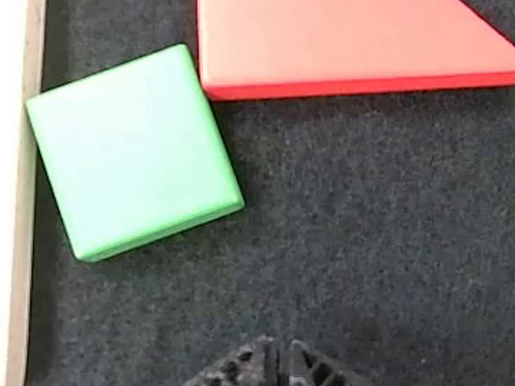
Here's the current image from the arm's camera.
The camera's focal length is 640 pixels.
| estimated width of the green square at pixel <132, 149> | 3.9 cm |
